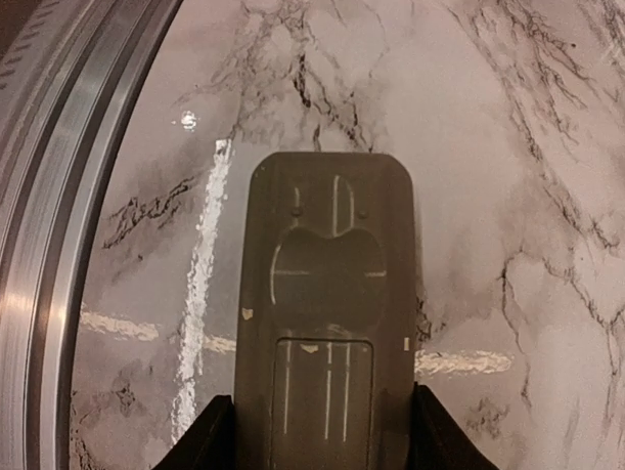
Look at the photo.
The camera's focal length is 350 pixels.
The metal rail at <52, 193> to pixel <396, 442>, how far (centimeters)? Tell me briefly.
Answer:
Just about 15.4 cm.
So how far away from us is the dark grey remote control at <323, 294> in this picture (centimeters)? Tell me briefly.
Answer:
8.6 cm from the camera.
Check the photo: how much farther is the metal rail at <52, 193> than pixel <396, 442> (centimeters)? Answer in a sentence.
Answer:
I'd say 5.1 cm.
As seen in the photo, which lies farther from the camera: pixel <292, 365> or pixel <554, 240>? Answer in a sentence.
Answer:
Pixel <554, 240>, it's more distant.
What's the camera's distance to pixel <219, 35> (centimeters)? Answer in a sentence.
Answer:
Its depth is about 14.7 cm.
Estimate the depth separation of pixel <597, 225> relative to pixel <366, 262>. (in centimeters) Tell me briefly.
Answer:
About 3.2 cm further away.
